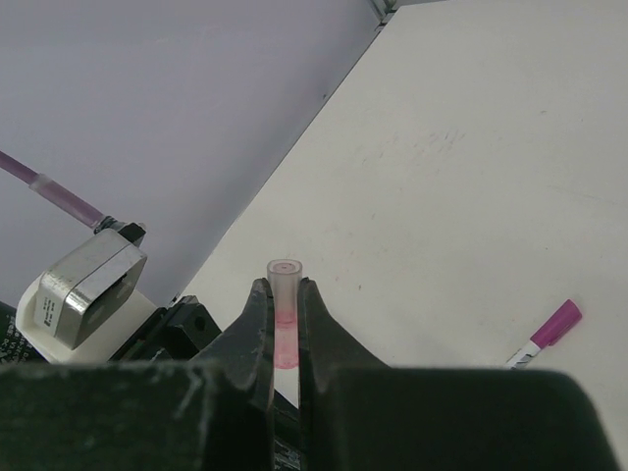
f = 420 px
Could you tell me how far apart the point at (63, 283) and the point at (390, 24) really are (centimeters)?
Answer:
71.0 cm
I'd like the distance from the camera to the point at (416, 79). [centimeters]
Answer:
59.5 cm
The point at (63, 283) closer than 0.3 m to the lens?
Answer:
Yes
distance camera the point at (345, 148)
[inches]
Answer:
24.0 in
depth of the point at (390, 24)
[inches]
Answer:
28.1 in
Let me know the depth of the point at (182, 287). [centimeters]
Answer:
77.0 cm
